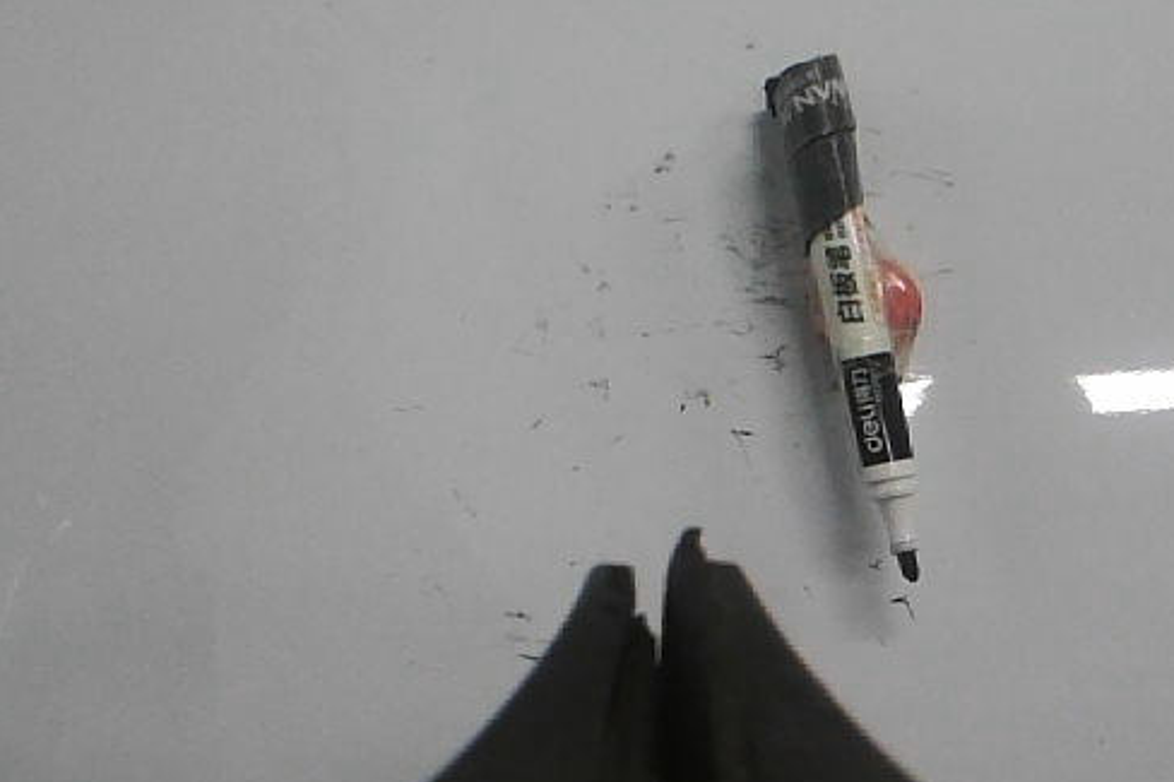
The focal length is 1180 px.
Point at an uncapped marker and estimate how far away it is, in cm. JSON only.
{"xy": [860, 347], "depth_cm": 30.1}
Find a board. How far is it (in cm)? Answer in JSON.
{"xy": [261, 220], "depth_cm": 35.1}
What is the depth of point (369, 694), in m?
0.33
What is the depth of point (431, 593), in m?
0.33
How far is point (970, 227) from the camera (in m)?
0.33
